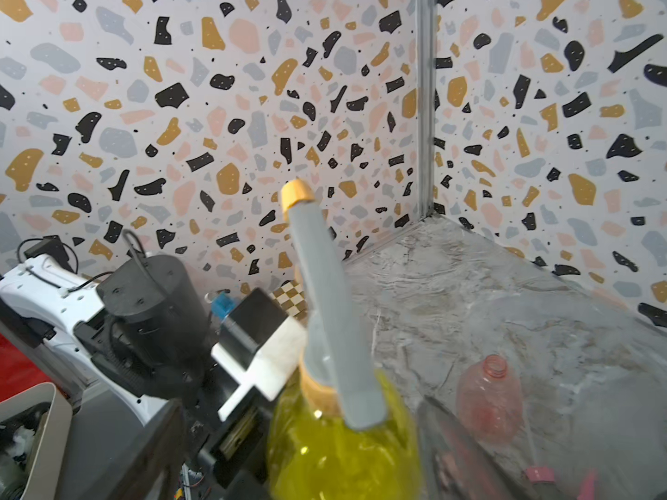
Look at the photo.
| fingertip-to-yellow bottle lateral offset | right by 1.1 centimetres |
